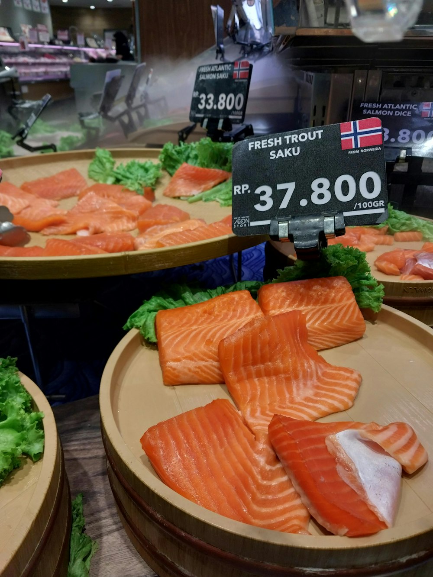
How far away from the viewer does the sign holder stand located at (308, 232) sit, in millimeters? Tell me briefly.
Estimated at 415 millimeters.
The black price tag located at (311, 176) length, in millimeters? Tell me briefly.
About 109 millimeters, I think.
